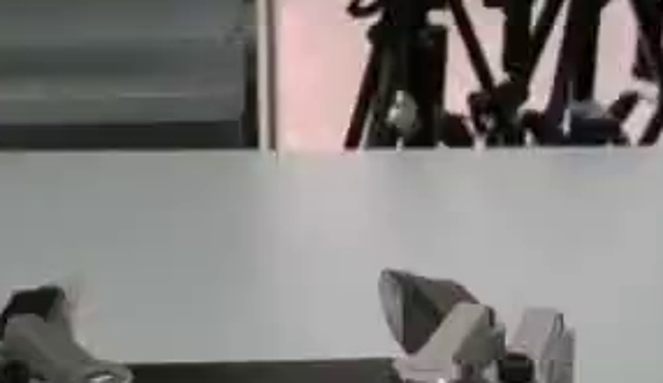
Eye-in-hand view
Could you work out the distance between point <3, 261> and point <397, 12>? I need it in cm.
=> 81.3 centimeters.
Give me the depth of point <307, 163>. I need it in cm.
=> 58.2 centimeters.
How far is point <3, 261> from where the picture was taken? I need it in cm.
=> 41.7 centimeters.
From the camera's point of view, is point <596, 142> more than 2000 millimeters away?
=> No.
